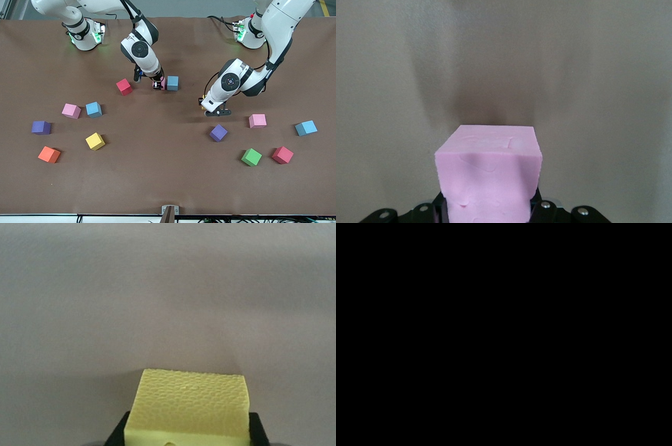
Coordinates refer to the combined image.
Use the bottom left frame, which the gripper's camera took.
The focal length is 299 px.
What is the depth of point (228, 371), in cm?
18.3
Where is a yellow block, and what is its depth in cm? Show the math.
Location: (188, 434)
Edges: (124, 437), (249, 437)
Apparent span = 249 - 124 = 125 px
True span ≈ 5.6 cm
Distance from the camera = focal length * true span / apparent span = 299 * 5.6 / 125 = 13.4 cm
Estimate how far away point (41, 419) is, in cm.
18.9
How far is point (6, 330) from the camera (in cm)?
17.0
